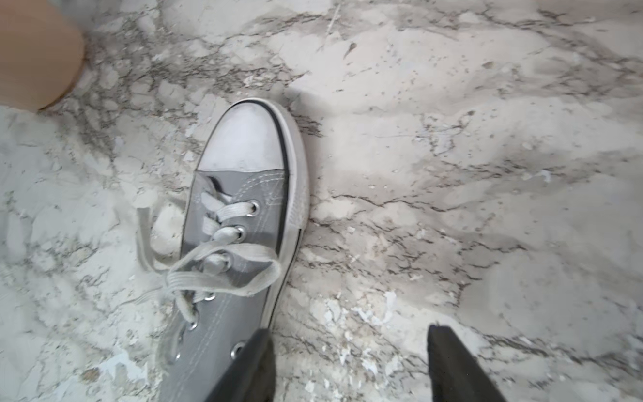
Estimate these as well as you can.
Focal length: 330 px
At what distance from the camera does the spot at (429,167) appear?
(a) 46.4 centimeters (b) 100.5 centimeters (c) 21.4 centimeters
c
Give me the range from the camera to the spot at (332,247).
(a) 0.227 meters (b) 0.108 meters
a
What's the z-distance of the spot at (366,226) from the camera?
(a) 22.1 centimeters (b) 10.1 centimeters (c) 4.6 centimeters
a
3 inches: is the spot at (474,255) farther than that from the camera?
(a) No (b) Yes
b
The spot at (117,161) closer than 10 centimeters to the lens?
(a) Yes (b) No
b
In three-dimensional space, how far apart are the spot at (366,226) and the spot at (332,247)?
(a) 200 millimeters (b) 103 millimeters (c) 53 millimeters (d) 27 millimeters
d
